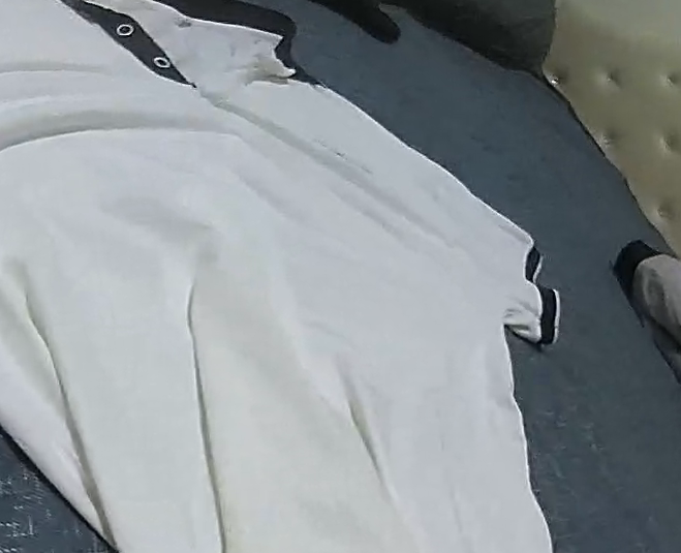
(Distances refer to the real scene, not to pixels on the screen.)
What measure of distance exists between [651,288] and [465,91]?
15.74 inches

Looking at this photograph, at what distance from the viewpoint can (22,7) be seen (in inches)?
13.99

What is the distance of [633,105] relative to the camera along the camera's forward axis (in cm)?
119.1

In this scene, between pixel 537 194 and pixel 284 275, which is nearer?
pixel 284 275

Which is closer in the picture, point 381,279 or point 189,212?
point 189,212

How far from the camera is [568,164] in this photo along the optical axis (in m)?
1.025

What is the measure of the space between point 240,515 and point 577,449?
1.058ft

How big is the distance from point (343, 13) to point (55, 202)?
68.9 cm

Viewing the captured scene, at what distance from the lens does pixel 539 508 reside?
0.369m

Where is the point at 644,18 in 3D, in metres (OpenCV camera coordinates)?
(0.660, -0.594, 1.186)

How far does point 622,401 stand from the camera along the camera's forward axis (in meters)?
0.572

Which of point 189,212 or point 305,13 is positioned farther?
point 305,13

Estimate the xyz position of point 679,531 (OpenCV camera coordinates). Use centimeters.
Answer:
(32.0, 20.2, 48.9)

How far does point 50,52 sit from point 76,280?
0.602 feet

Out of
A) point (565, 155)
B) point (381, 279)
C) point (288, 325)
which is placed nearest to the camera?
point (288, 325)

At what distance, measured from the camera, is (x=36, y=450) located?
19.2 centimetres

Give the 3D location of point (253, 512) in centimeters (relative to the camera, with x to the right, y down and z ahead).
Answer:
(-3.2, 8.9, 22.8)

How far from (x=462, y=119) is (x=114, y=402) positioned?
0.716m

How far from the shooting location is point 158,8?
0.496 meters

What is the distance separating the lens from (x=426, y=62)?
3.093ft

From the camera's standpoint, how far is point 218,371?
26.6 centimetres

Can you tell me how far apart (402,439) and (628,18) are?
1.276m

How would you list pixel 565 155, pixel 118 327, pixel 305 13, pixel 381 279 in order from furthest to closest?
pixel 565 155
pixel 305 13
pixel 381 279
pixel 118 327
